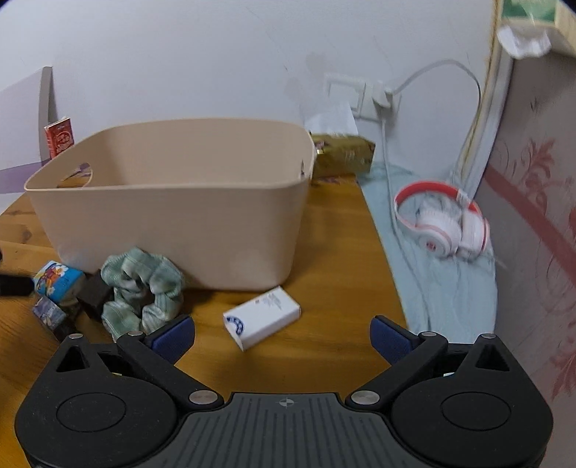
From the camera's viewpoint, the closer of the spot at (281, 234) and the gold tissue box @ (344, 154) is the spot at (281, 234).
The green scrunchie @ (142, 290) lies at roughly 20.2 centimeters from the camera.
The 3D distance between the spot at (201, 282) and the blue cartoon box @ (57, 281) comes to 16.3 centimeters.
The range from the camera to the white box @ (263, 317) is 21.3 centimeters.
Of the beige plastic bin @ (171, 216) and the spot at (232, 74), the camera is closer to the beige plastic bin @ (171, 216).
